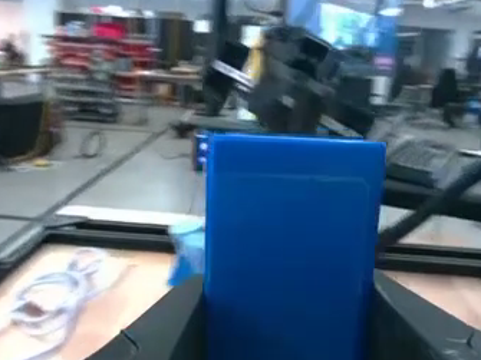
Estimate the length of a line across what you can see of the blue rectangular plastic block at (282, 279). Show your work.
Real span ≈ 3.4 cm
Opposite edges: (204, 277), (372, 282)
Span in the image = √((372 − 204)² + (282 − 277)²) = 168 px
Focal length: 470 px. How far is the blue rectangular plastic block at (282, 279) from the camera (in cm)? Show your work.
Distance from the camera = focal length × real span / span in the image = 470 × 3.4 / 168 = 9.5 cm
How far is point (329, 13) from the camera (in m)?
1.047
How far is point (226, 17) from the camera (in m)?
1.102
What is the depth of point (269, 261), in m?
0.091
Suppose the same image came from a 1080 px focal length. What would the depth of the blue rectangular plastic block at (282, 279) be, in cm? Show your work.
Distance from the camera = focal length × real span / span in the image = 1080 × 3.4 / 168 = 21.9 cm
